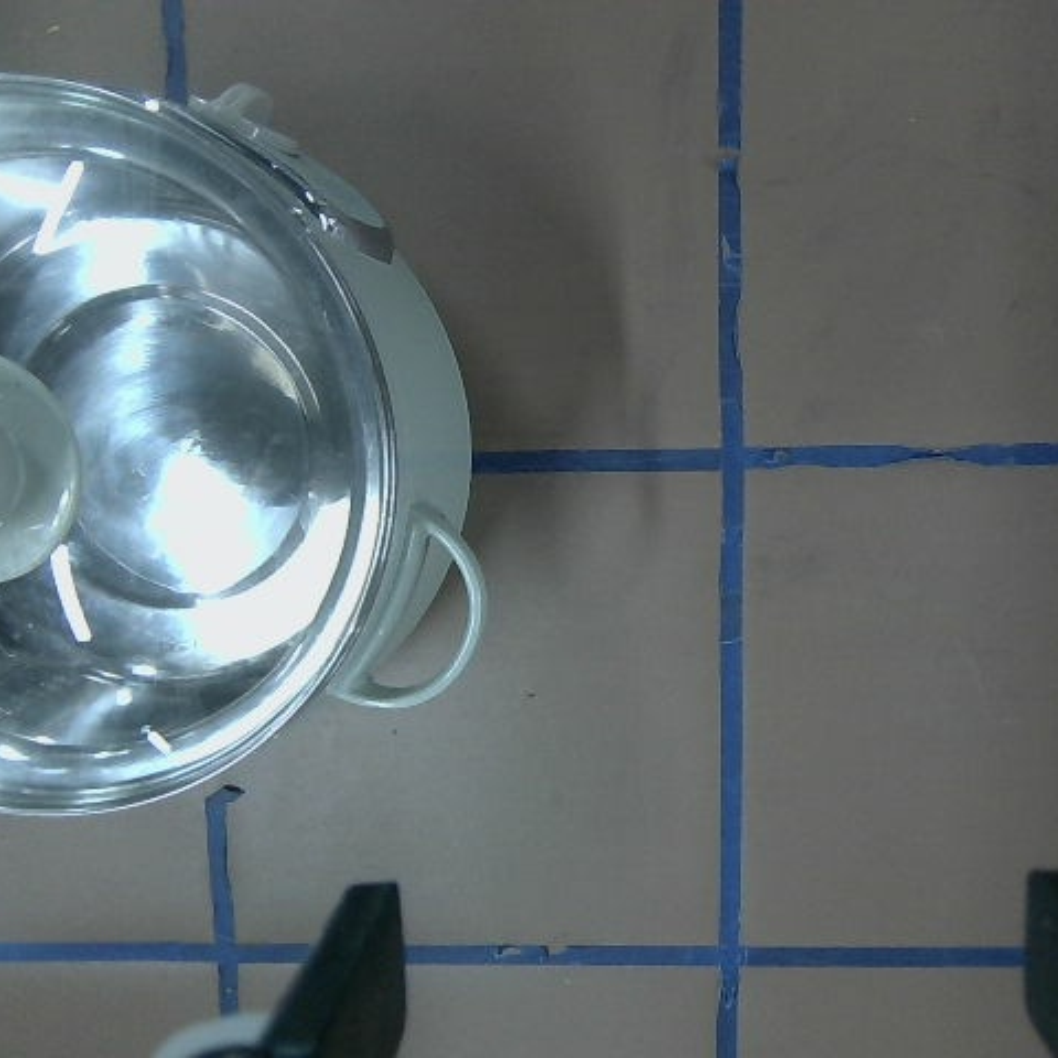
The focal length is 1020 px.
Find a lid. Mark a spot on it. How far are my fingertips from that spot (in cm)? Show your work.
Where the fingertips would meet: at (708, 905), depth ≈ 16.0 cm
Lid: at (113, 252), depth ≈ 38.9 cm
Forward = object depth − fingertip depth = 38.9 − 16.0 = 22.9 cm
Right of the fingertips ≈ -21.2 cm
Down from the fingertips ≈ -16.3 cm
Total distance = √(forward² + right² + down²) = √(22.9² + (-21.2)² + (-16.3)²) = 35.2 cm
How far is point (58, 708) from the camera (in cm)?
37.2
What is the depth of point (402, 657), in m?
0.473
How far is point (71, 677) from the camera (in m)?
0.385
